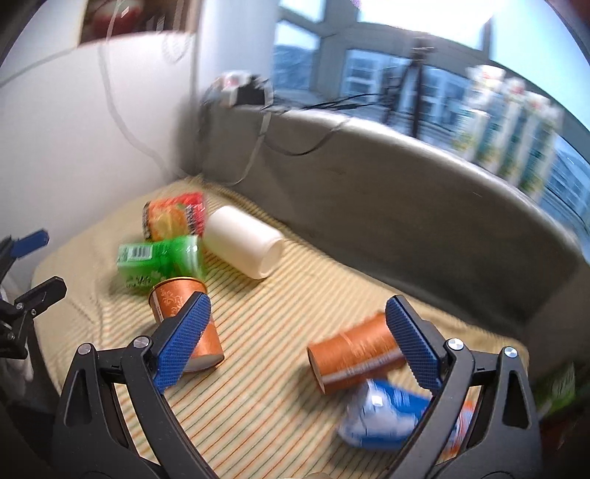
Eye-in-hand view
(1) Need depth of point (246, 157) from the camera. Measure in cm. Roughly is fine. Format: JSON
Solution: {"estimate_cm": 42}
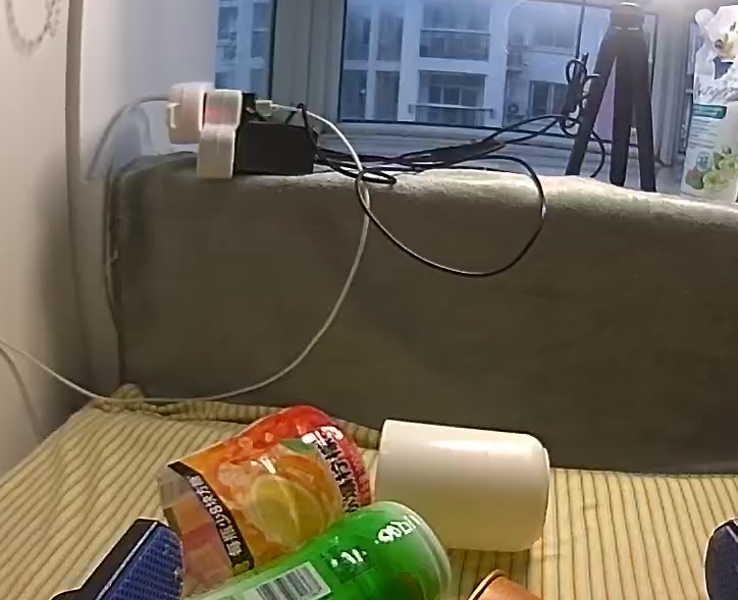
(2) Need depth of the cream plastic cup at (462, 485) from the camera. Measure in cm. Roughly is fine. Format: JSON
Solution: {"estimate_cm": 33}
